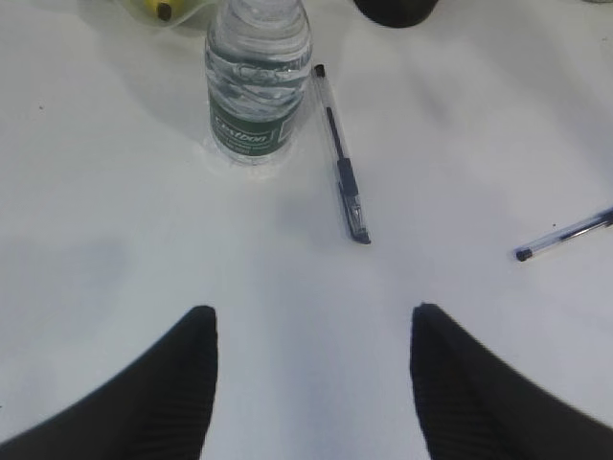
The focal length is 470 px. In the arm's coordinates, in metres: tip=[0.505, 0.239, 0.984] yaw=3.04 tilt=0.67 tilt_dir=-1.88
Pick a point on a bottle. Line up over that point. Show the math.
Bottle: at (259, 50)
Spot straight below the gripper: (259, 345)
Error right in the picture ≈ -0.014 m
Error up in the picture ≈ 0.141 m
Picture right, in the arm's axes = (cos(yaw), sin(yaw)) = (cos(3.04), sin(3.04)) = (-0.995, 0.101)
Picture up, in the arm's axes = (-sin(yaw), cos(yaw)) = (-0.101, -0.995)
Move = error right * picture right + error up * picture up = -0.014 * (-0.995, 0.101) + 0.141 * (-0.101, -0.995) = (0.000, -0.142) m
Goal = tip + move = (0.505, 0.239) + (0.000, -0.142) = (0.505, 0.097) m
Distance to move = sqrt(0.000^2 + (-0.142)^2) = 0.142 m
Lined up to begin with (within 0.02 m)? 0.142 >= 0.02, so no
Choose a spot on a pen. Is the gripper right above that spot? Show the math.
Pen: at (348, 186)
Spot straight below the gripper: (259, 345)
Error right in the picture ≈ 0.061 m
Error up in the picture ≈ 0.117 m
Picture right, in the arm's axes = (cos(yaw), sin(yaw)) = (cos(3.04), sin(3.04)) = (-0.995, 0.101)
Picture up, in the arm's axes = (-sin(yaw), cos(yaw)) = (-0.101, -0.995)
Move = error right * picture right + error up * picture up = 0.061 * (-0.995, 0.101) + 0.117 * (-0.101, -0.995) = (-0.073, -0.110) m
Goal = tip + move = (0.505, 0.239) + (-0.073, -0.110) = (0.432, 0.129) m
Distance to move = sqrt((-0.073)^2 + (-0.110)^2) = 0.132 m
Lined up (within 0.02 m)? 0.132 >= 0.02, so no
